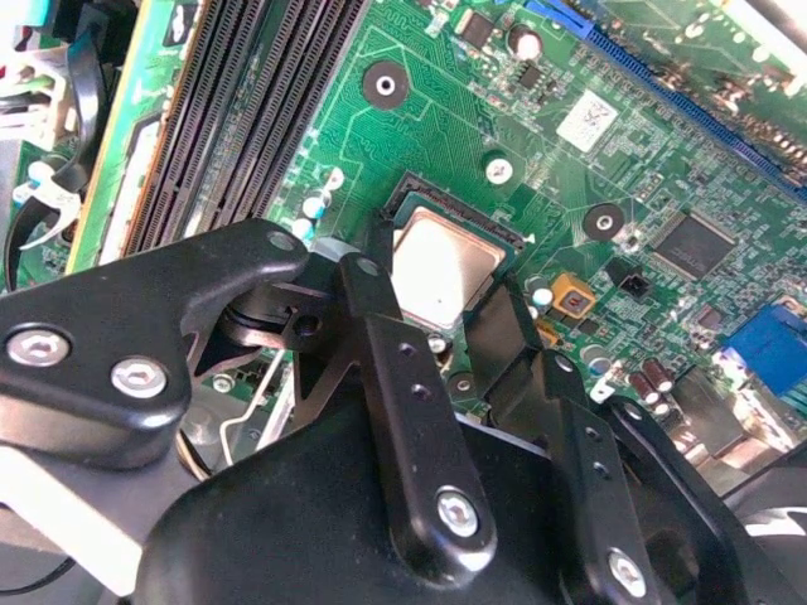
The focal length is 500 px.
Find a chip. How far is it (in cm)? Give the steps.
Pixel: (696, 246)
Endpoints: (676, 268), (712, 227)
Apparent span = √((712 − 676)² + (268 − 227)²) = 55 px
Actual span ≈ 1.6 cm
Distance = focal length × actual span ÷ apparent span = 500 × 1.6 ÷ 55 = 14.5 cm
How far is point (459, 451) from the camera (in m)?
0.073
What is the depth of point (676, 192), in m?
0.144
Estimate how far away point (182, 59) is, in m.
0.116
